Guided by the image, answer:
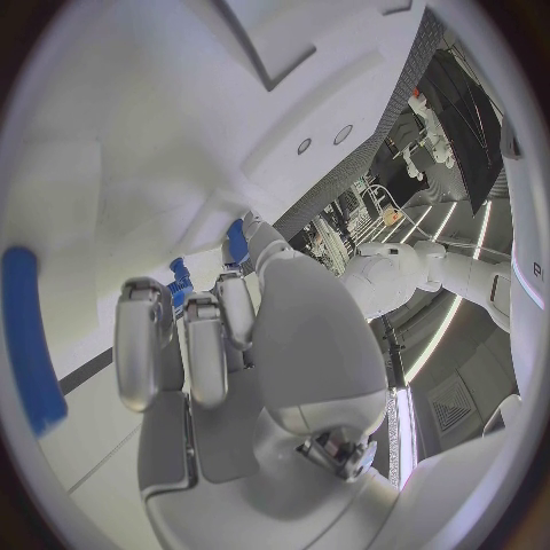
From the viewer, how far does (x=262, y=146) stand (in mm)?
80

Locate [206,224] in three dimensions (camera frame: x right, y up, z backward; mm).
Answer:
(-49, 32, -112)

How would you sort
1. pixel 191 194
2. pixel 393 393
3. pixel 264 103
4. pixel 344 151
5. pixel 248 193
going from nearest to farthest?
pixel 264 103
pixel 191 194
pixel 248 193
pixel 344 151
pixel 393 393

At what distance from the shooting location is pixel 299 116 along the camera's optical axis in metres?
0.07

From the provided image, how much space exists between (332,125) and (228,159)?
3.47 inches

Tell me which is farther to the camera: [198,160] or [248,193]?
[248,193]

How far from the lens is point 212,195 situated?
89 mm

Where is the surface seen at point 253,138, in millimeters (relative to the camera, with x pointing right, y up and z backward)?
(-9, 59, -71)

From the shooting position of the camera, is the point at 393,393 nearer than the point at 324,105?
No

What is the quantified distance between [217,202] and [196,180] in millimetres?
28

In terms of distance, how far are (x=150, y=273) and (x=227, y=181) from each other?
8.7cm

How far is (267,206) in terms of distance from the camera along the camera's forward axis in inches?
6.33

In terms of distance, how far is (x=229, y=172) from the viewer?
0.272ft

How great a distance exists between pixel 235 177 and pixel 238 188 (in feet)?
0.04

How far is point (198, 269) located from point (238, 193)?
0.350 feet

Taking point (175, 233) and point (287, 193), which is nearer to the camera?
point (175, 233)

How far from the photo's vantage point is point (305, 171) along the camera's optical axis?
143 mm

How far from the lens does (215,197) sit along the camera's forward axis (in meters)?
0.09

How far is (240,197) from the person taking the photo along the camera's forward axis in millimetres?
113

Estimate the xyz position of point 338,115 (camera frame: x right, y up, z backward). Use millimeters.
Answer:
(52, 98, -88)

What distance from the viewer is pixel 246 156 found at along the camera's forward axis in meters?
0.08

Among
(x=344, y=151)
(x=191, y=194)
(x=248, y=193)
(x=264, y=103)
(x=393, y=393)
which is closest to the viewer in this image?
(x=264, y=103)
